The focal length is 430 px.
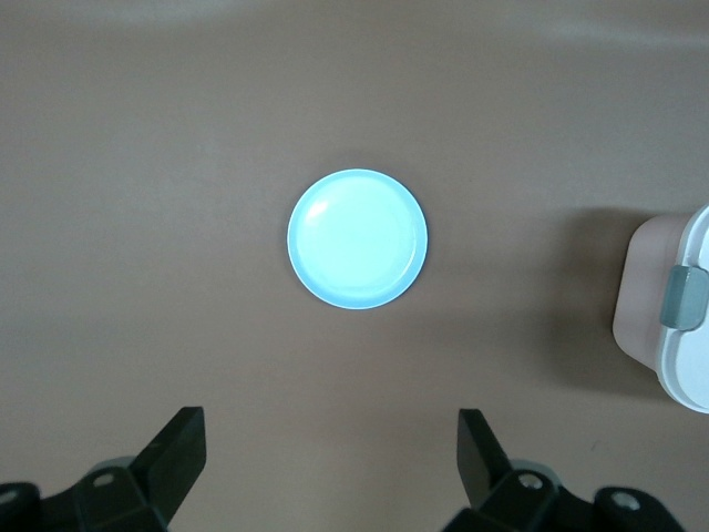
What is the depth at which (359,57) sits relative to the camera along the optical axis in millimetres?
564

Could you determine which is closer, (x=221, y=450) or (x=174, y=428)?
(x=174, y=428)

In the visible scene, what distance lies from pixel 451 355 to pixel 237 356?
0.995 ft

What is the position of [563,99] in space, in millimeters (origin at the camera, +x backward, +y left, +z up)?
(-567, -273, 228)

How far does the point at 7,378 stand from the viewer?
2.027 feet

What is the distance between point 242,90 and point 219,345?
0.351 meters

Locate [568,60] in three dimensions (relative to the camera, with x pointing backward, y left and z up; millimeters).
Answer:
(-562, -278, 278)

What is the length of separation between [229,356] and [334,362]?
149 mm

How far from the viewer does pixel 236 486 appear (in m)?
0.632

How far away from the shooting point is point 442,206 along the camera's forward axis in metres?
0.585

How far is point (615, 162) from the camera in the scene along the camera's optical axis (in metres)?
0.575

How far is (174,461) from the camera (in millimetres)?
127

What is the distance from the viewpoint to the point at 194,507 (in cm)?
63.7

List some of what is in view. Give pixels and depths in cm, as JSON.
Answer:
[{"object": "light blue plate", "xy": [357, 238], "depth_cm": 58.5}]

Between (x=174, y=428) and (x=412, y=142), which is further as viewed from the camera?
(x=412, y=142)

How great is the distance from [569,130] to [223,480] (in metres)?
0.697

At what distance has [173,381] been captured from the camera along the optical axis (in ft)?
2.019

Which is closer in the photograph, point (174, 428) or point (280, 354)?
point (174, 428)
